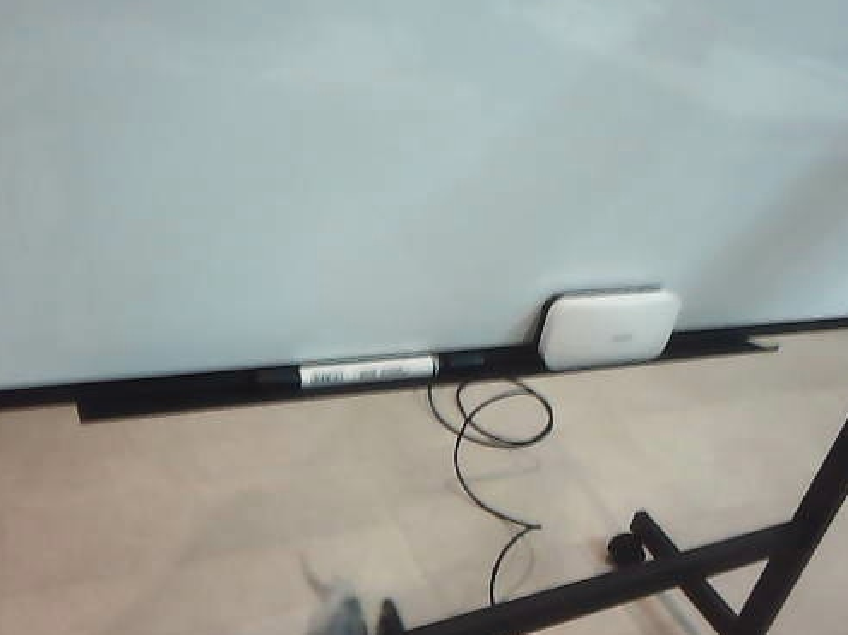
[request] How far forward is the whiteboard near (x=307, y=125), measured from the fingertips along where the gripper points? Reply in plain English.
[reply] Only counting the approach direction, the whiteboard near (x=307, y=125) is forward of the fingertip plane by 39.6 cm.
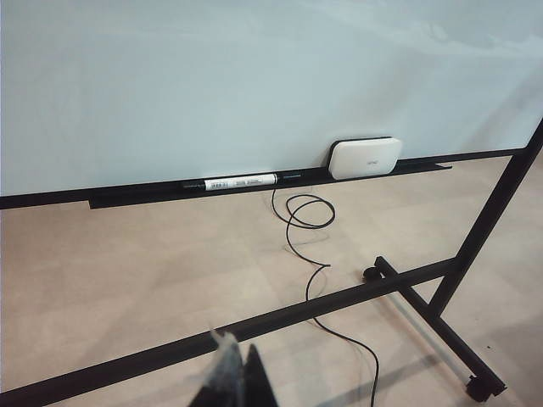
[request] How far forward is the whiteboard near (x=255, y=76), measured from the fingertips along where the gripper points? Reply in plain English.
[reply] Only counting the approach direction, the whiteboard near (x=255, y=76) is forward of the fingertip plane by 42.4 cm.
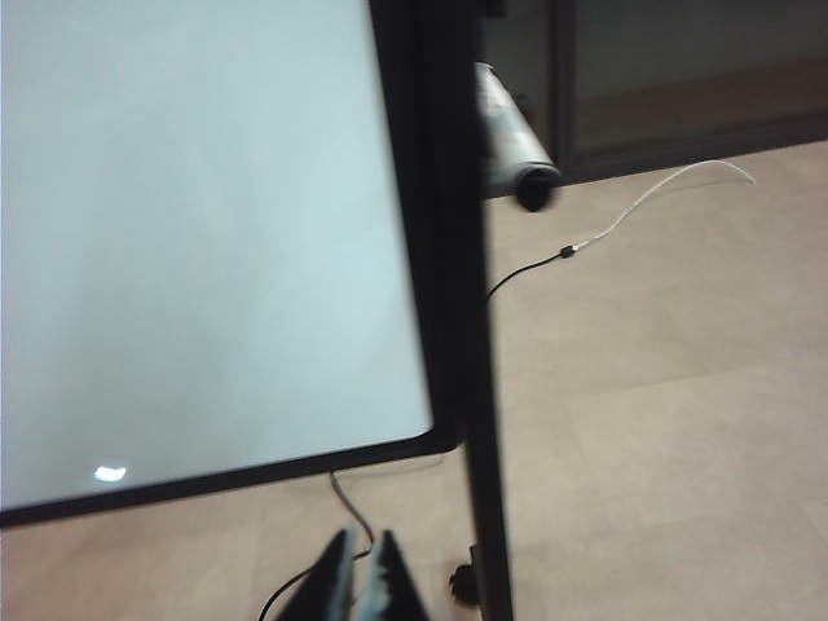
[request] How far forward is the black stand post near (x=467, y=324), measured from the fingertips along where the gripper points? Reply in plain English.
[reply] Only counting the approach direction, the black stand post near (x=467, y=324) is forward of the fingertip plane by 17.3 cm.
